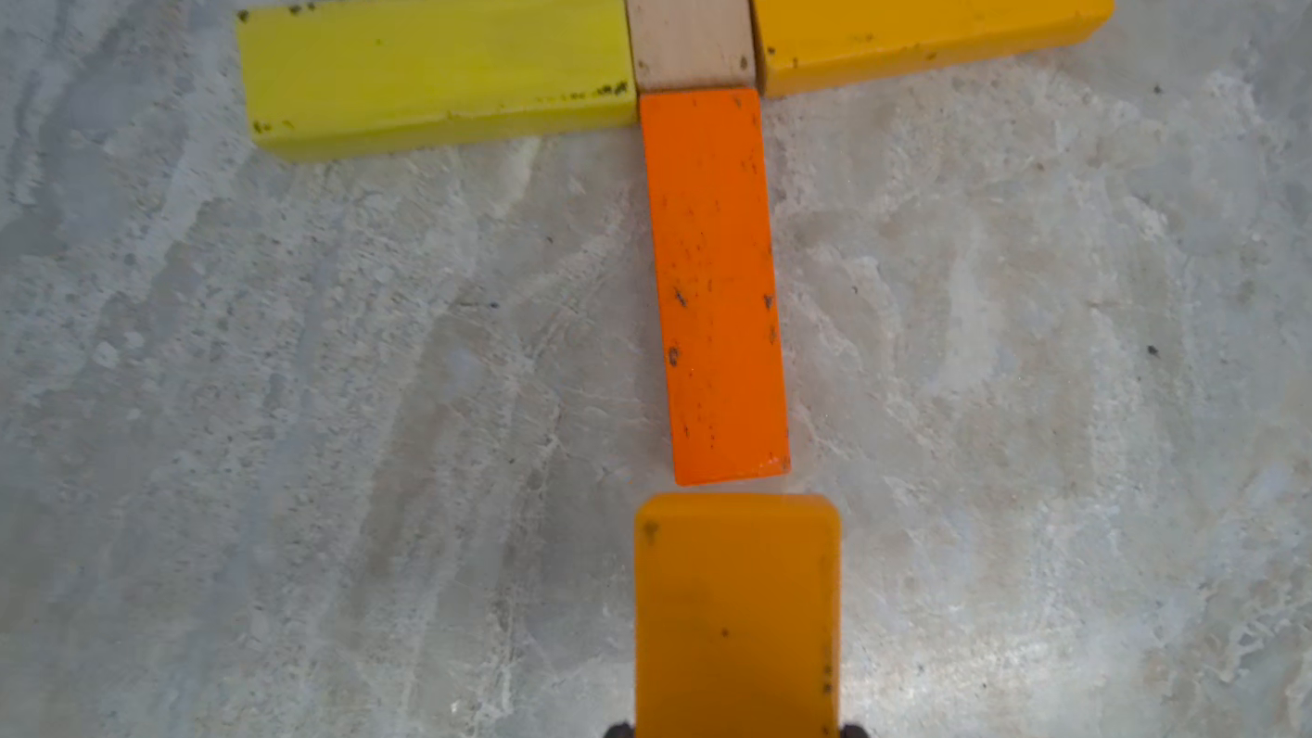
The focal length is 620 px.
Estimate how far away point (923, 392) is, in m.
0.171
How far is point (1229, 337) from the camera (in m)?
0.177
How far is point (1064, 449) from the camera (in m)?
0.174
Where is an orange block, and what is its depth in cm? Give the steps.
Location: (698, 126)
Opposite edges: (658, 290), (775, 280)
Apparent size = √((775 - 658)² + (290 - 280)²) = 117 px
Physical size ≈ 2.8 cm
Depth = focal length × physical size / apparent size = 620 × 2.8 / 117 = 14.8 cm
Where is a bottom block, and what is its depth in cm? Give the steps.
Location: (735, 559)
Opposite edges: (636, 718), (836, 718)
Apparent size = 836 - 636 = 200 px
Physical size ≈ 2.7 cm
Depth = focal length × physical size / apparent size = 620 × 2.7 / 200 = 8.4 cm
